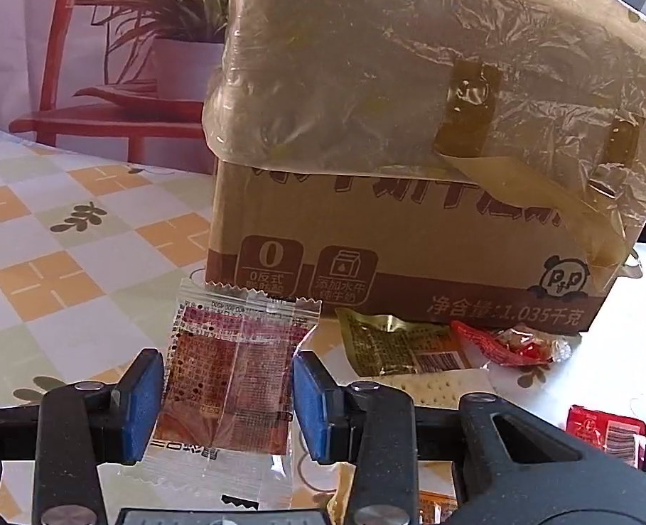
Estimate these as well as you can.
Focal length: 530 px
Between point x=632, y=237 and point x=241, y=456, the one lying at greater depth is point x=632, y=237.
From the lens, point x=435, y=175 is about 27.9 centimeters away.
Between point x=494, y=290 and point x=192, y=428, the one closer to the camera is point x=192, y=428.
A straight line from point x=632, y=237 to point x=494, y=290 would be 11.2 centimeters long.
